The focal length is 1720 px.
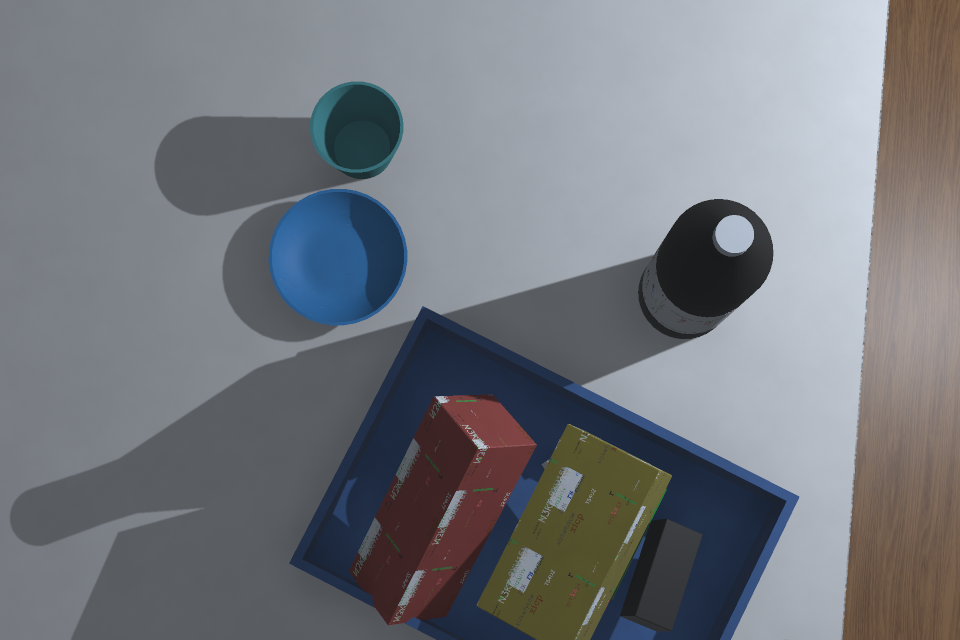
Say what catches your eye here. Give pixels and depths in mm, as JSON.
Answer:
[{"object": "block", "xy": [661, 575], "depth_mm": 1529}, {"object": "box", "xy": [574, 539], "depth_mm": 1480}]

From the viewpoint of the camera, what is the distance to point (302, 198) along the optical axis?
1.653 metres

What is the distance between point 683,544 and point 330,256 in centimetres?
42.8

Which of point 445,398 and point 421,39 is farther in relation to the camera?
point 421,39

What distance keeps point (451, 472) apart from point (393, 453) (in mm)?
178

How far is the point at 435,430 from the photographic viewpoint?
4.806 feet

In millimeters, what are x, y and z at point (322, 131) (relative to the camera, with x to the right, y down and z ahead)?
(-147, -176, 1609)

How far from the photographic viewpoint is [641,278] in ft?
5.348

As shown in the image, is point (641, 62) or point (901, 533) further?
point (901, 533)

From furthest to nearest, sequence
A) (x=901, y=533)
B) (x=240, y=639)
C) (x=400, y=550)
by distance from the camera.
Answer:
(x=901, y=533), (x=240, y=639), (x=400, y=550)

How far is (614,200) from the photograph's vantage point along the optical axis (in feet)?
5.430

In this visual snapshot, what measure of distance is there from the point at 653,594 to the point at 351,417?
32.9 cm

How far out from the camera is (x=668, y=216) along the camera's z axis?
1.653 meters

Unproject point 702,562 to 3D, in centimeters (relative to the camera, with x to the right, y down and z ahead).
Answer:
(20.8, 22.6, 160.7)

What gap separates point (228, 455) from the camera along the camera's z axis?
1.619 m

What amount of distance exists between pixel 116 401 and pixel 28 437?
8.8 cm

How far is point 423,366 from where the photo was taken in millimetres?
1629

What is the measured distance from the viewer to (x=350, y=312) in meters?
1.623
